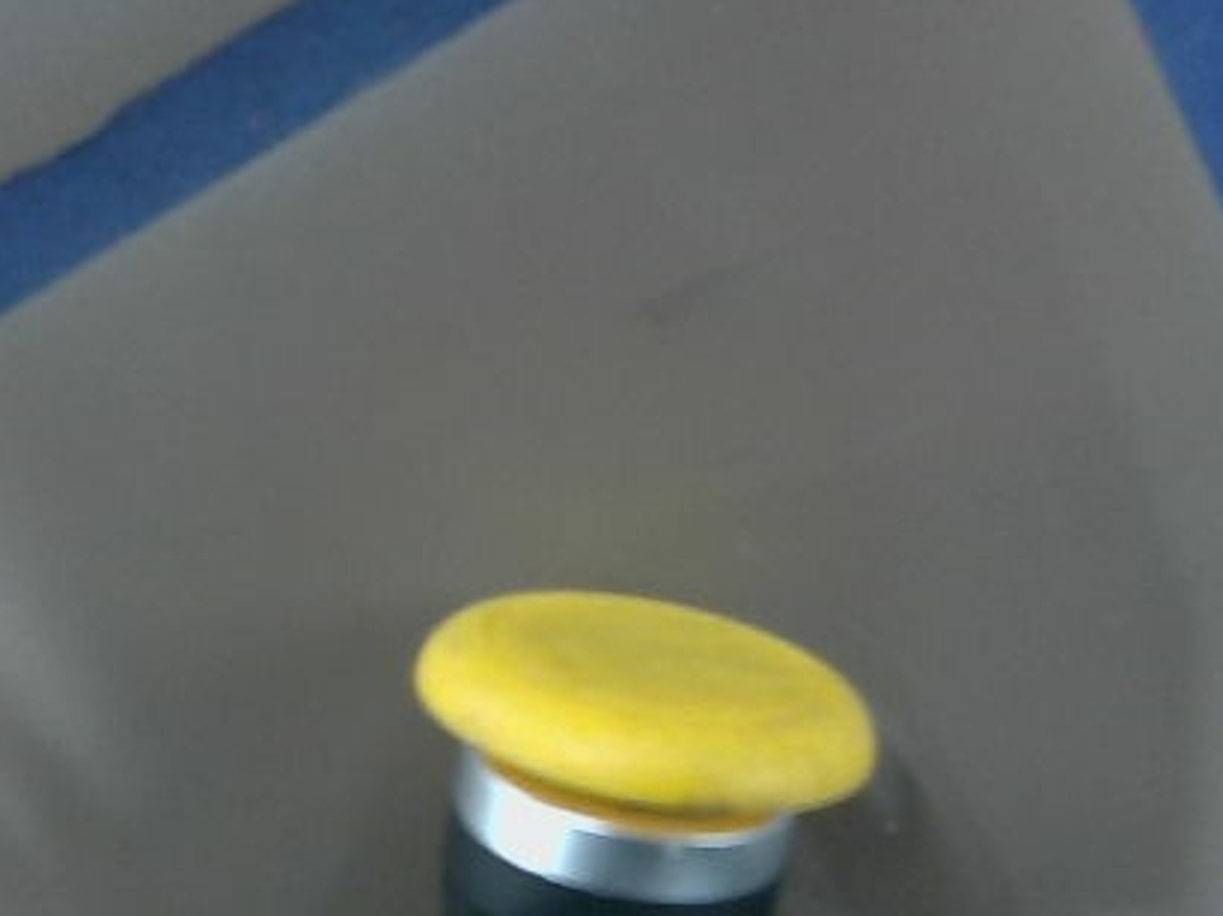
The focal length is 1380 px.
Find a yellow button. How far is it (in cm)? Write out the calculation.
Pixel: (626, 700)
Opposite edges: (417, 665), (872, 741)
Apparent size = sqrt((872 - 417)^2 + (741 - 665)^2) = 461 px
Real size ≈ 3.7 cm
Distance = focal length * real size / apparent size = 1380 * 3.7 / 461 = 11.1 cm
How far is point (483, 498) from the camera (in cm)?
13.4
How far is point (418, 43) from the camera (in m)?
0.126
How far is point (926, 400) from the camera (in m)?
0.135
